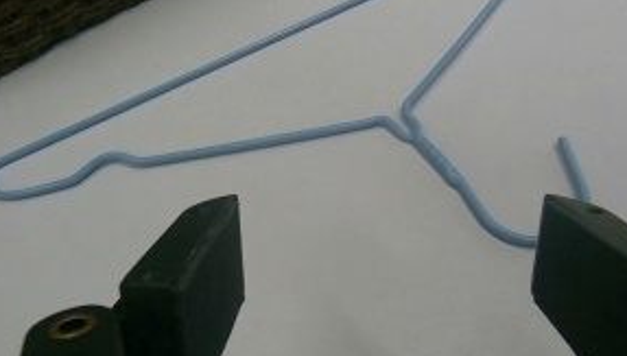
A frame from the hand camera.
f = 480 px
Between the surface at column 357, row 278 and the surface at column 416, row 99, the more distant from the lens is the surface at column 416, row 99.
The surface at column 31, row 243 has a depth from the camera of 23.2 centimetres.
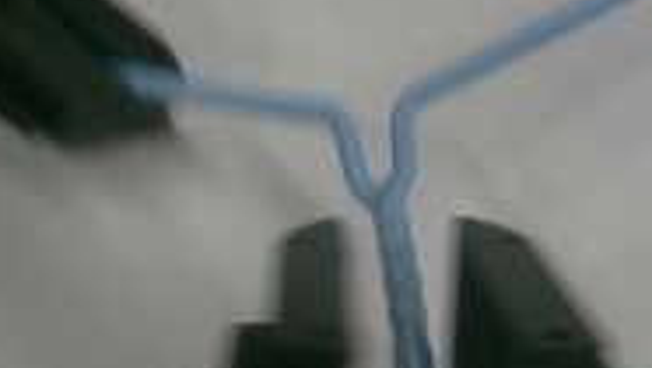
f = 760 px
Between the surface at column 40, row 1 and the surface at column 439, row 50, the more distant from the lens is the surface at column 439, row 50.
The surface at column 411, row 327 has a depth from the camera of 15.9 centimetres.
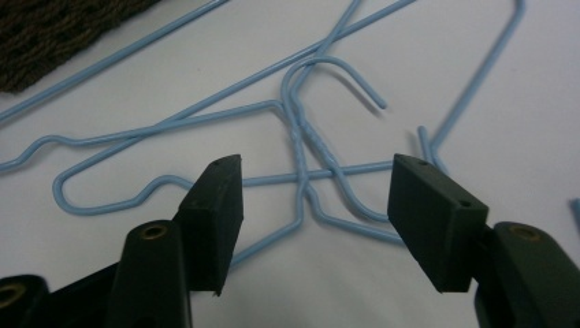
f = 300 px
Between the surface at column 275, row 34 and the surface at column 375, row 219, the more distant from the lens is the surface at column 275, row 34.
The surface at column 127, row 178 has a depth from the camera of 18.0 centimetres.
